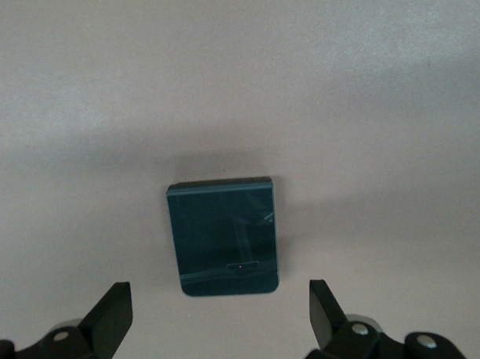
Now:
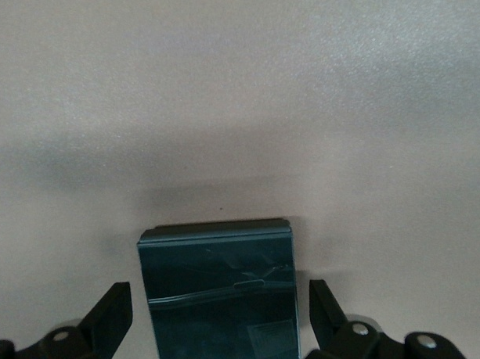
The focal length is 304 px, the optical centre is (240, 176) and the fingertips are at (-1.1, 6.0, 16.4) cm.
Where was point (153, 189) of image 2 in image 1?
[175, 156]
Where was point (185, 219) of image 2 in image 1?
[199, 177]
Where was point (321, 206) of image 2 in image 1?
[294, 169]
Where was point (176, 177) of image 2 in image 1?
[192, 148]
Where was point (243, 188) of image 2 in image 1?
[240, 155]
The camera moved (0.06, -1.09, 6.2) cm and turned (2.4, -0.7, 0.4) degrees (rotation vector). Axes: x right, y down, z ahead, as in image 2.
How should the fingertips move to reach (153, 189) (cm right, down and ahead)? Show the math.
Match in image 1: (175, 156)
Lens distortion: small
Corrected for the turn = (175, 156) rotated by (-2.4, 0.7, -0.4) degrees = (179, 169)
Disparity in x = 179 - 153 = 26 px
Pixels from centre = 179 - 240 = -61 px
Depth = (focal length * move right - pixels from centre * move ahead) / disparity = (304 * 0.06 - (-61) * 6.2) / 26 = (18.24 - (-378.2)) / 26 = 396.44 / 26 = 15.2 cm
Right of the camera = (x - centre x) * depth / focal length = (153 - 240) * 15.2 / 304 = -4.3 cm
Down from the camera = (y - centre y) * depth / focal length = (189 - 176) * 15.2 / 304 = 0.7 cm
Offset = (right, down, depth) - fingertips = (-4.3, 0.7, 15.2) - (-1.1, 6.0, 16.4) = (-3.2, -5.3, -1.2) cm
Between the fingers? no
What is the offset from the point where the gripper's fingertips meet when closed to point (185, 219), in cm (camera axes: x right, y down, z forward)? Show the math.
Match in image 1: (199, 177)
Lens distortion: small
Corrected for the turn = (199, 177) rotated by (-2.4, 0.7, -0.4) degrees = (203, 190)
Disparity in y = 190 - 219 = -29 px
Pixels from centre = 190 - 176 = 14 px
Depth = (focal length * move down - pixels from centre * move ahead) / disparity = (304 * (-1.09) - 14 * 6.2) / (-29) = (-331.36 - 86.8) / (-29) = -418.16 / (-29) = 14.4 cm
Right of the camera = (x - centre x) * depth / focal length = (185 - 240) * 14.4 / 304 = -2.6 cm
Down from the camera = (y - centre y) * depth / focal length = (219 - 176) * 14.4 / 304 = 2.0 cm
Offset = (right, down, depth) - fingertips = (-2.6, 2.0, 14.4) - (-1.1, 6.0, 16.4) = (-1.5, -4.0, -2.0) cm
Between the fingers? no
